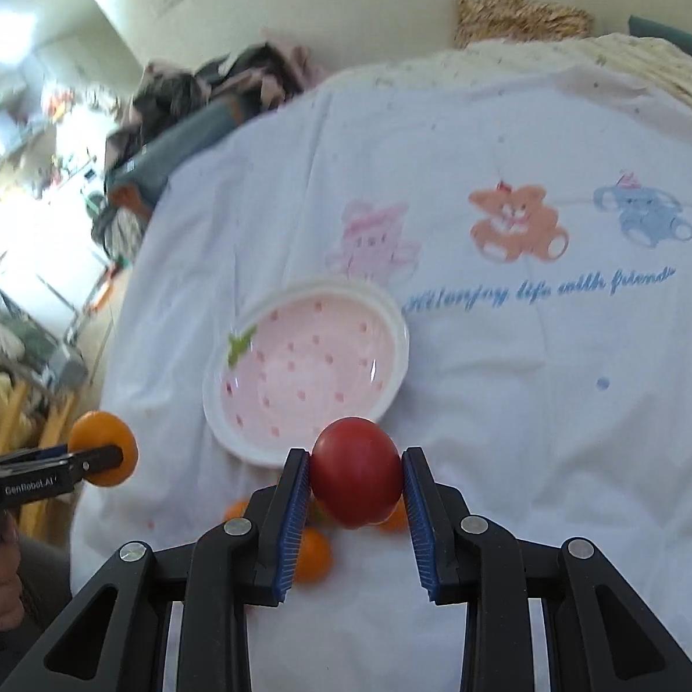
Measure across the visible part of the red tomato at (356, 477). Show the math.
Actual span ≈ 3.7 cm
Opposite edges: (343, 419), (368, 525)
Span in pixels = √((368 − 343)² + (525 − 419)²) = 109 px
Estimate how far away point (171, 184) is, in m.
0.50
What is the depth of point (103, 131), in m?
1.90
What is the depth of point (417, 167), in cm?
44.8
